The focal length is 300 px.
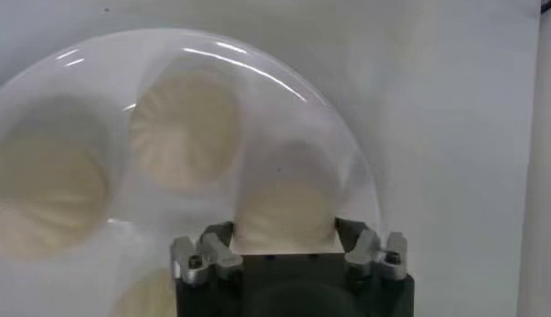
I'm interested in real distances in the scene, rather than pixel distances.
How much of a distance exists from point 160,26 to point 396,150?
0.225 m

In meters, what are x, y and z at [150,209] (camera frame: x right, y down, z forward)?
(-0.097, 0.039, 0.234)

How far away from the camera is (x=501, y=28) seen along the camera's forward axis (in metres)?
0.286

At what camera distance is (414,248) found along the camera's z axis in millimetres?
264

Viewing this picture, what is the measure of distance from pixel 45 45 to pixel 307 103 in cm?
20.9

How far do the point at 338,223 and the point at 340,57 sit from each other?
0.143 meters

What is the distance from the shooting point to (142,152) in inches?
8.71

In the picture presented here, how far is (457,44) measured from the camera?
28.0 centimetres

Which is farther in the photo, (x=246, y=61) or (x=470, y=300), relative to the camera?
(x=470, y=300)

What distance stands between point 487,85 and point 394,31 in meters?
0.104

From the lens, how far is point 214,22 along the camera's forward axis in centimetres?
25.3

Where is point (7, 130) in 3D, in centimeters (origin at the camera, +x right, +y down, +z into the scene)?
(-18.4, -1.9, 20.8)

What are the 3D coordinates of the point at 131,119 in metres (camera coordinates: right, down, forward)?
(-0.105, -0.028, 0.221)

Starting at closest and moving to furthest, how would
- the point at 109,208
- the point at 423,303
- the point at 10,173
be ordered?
the point at 10,173 → the point at 109,208 → the point at 423,303

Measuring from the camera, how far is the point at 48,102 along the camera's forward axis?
21.4 cm

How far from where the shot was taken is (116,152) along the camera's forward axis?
23.0 cm

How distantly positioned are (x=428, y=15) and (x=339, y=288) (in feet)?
0.865

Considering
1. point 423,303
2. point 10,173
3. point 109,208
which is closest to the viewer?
point 10,173

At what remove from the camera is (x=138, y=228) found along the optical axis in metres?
0.233

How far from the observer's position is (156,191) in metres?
0.235

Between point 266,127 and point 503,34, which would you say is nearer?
point 266,127

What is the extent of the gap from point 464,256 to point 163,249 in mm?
262
